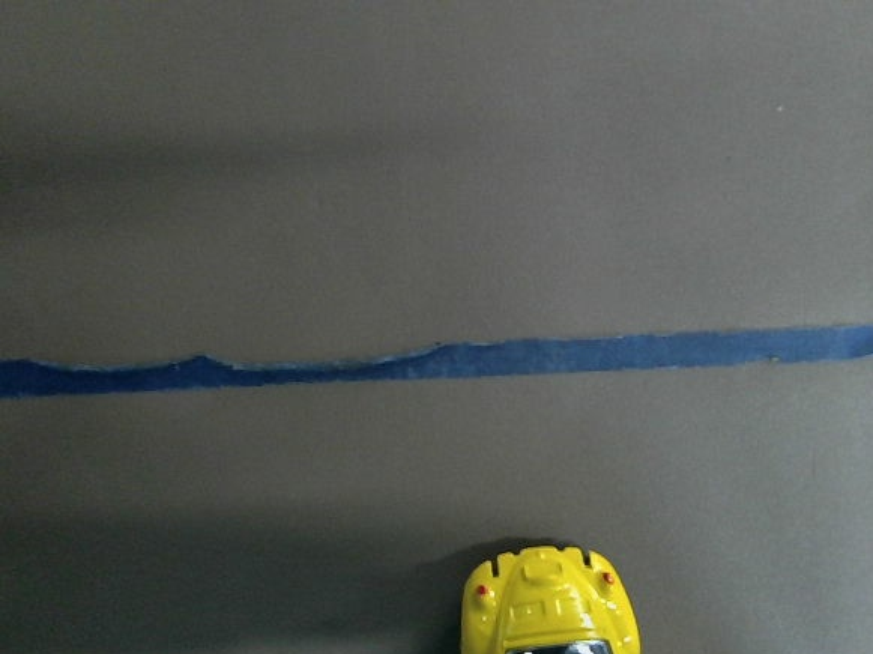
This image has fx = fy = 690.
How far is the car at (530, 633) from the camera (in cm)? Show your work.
Actual size: about 4.5 cm
Edges: (462, 633), (639, 633)
Size in the image = 639 - 462 = 177 px
Distance = focal length * actual size / size in the image = 690 * 4.5 / 177 = 17.5 cm
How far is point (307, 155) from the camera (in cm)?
18.5
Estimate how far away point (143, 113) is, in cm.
18.1
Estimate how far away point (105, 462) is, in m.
0.187
